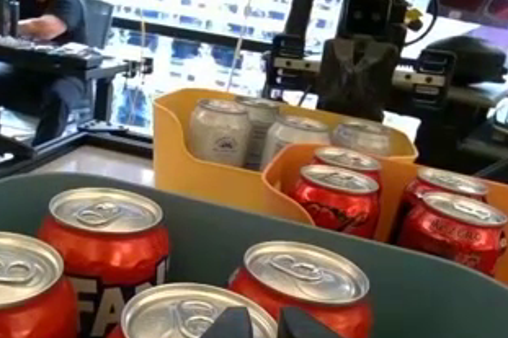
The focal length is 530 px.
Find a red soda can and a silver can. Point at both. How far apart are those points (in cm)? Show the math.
Red soda can: pixel (102, 227), depth ≈ 23.9 cm
Silver can: pixel (221, 126), depth ≈ 54.5 cm
Difference across the image ≈ 13.0 cm
Depth difference = 54.5 - 23.9 = 30.6 cm
Total distance = √(difference across the image² + depth difference²) = √(13.0² + 30.6²) = 33.2 cm
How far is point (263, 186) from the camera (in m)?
0.355
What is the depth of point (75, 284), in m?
0.242
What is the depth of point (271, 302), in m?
0.211
